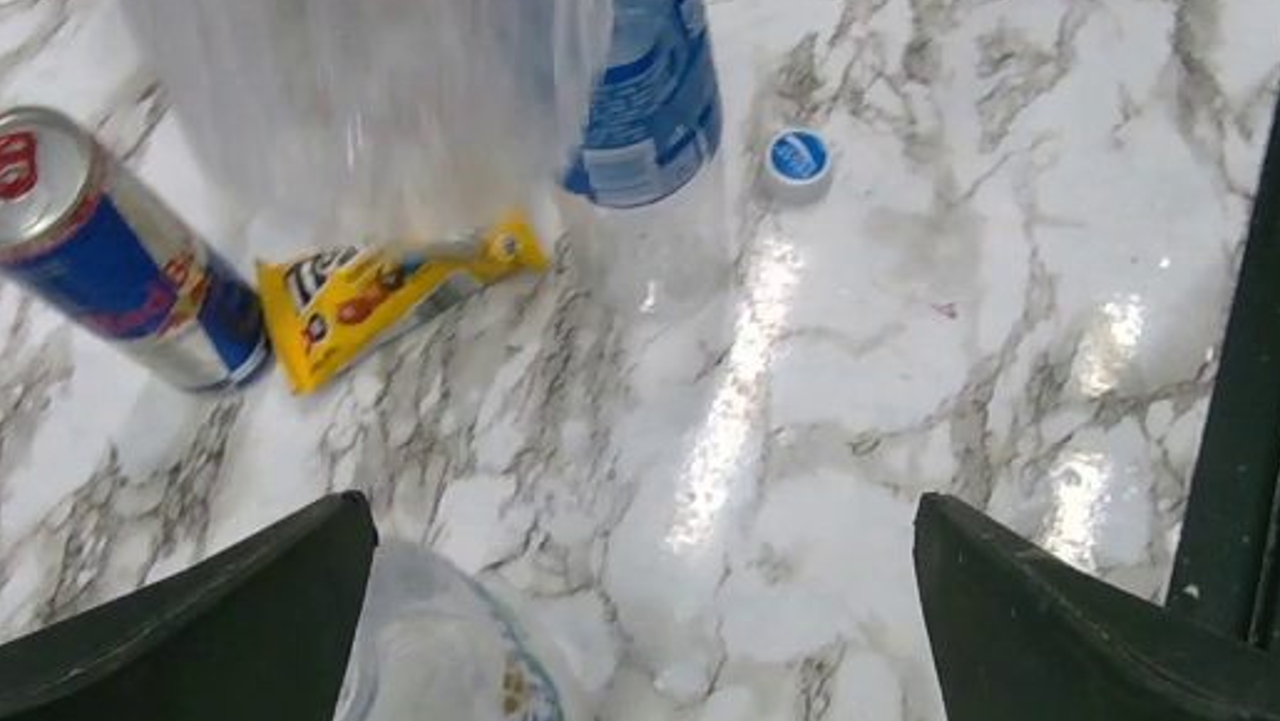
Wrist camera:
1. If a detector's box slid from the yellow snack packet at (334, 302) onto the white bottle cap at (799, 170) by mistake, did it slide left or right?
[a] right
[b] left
a
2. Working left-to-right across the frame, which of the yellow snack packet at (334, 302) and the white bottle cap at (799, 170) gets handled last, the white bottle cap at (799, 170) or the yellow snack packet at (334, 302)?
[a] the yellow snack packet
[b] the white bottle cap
b
